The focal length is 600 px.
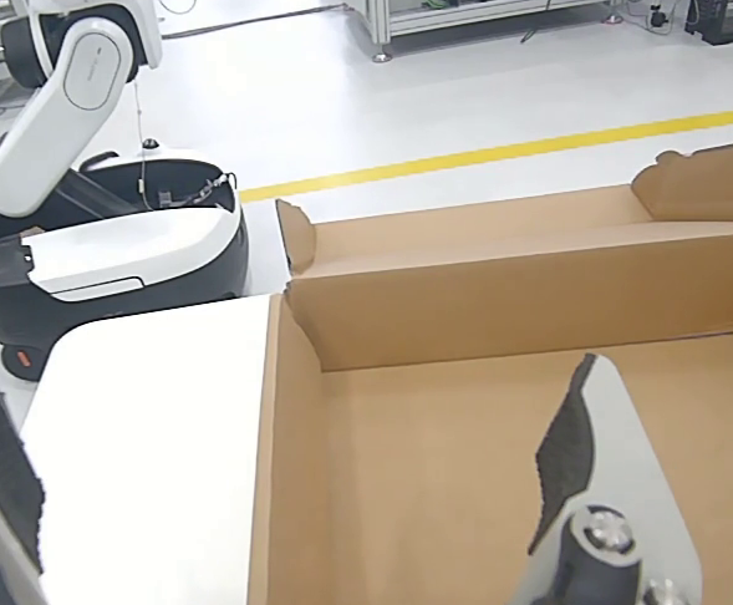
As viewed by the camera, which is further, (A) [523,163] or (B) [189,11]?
(B) [189,11]

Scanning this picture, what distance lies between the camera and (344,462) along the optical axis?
333 mm

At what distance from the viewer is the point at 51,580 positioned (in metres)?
0.29

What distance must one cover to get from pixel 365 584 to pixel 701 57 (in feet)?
9.95

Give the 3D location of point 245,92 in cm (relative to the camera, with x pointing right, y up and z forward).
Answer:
(-58.2, 102.1, 286.8)

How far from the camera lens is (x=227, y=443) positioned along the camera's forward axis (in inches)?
14.17

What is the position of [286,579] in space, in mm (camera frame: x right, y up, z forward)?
(-31, -109, 227)

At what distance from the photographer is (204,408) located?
0.38 meters

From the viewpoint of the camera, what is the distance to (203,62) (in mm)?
3231

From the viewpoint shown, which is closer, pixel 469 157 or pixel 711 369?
pixel 711 369

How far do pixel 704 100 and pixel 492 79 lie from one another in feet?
2.63

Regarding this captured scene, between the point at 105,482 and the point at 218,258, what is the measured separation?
1077mm

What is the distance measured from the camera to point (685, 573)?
0.09 meters

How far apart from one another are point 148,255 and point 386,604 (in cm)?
113.3

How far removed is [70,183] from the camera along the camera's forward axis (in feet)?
4.54

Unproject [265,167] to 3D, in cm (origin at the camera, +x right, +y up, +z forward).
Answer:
(-38.6, 52.1, 228.6)

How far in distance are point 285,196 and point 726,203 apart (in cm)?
176.5

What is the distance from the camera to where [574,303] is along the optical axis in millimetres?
381

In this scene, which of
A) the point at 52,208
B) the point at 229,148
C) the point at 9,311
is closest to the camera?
the point at 9,311

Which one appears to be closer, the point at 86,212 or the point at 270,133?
the point at 86,212

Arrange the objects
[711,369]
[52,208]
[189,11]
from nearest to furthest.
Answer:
[711,369], [52,208], [189,11]

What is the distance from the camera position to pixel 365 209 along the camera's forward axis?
78.36 inches

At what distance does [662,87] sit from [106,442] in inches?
105.44
